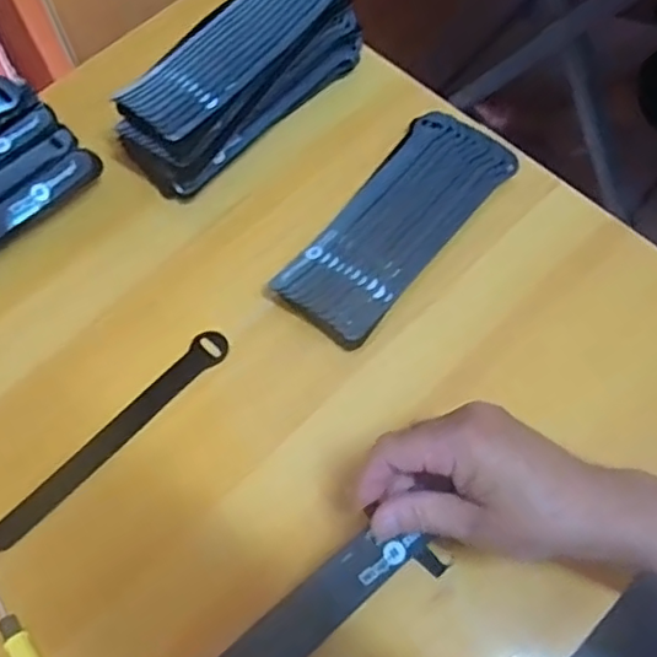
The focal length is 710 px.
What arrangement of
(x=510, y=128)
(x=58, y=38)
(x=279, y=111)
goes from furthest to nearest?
(x=510, y=128) > (x=58, y=38) > (x=279, y=111)

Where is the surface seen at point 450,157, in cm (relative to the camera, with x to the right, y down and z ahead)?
(9.2, -13.0, 54.8)

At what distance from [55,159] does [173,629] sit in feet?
1.12

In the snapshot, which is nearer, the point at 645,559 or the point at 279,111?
the point at 645,559

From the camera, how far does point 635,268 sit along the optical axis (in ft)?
1.74

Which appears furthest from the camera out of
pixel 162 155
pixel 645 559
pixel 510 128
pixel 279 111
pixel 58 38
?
pixel 510 128

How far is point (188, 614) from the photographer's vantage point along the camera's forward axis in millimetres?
434

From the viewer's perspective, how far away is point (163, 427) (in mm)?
489

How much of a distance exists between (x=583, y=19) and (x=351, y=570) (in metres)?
0.69

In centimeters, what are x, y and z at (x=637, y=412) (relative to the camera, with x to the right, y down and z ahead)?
(23.9, 6.5, 55.4)

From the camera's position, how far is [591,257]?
1.762ft

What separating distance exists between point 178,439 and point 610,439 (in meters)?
0.34

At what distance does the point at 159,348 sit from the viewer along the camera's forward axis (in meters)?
0.51

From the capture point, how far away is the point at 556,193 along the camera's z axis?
531mm

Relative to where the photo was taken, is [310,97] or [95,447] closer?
[95,447]

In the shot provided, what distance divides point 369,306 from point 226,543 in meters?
0.19

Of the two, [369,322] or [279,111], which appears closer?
[369,322]

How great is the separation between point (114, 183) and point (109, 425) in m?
0.20

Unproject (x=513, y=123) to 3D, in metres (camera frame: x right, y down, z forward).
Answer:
(0.290, -0.320, 1.129)

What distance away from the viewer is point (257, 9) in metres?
0.56

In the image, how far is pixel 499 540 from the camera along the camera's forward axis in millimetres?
376

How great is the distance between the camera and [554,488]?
36.0cm

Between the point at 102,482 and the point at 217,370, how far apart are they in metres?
0.11
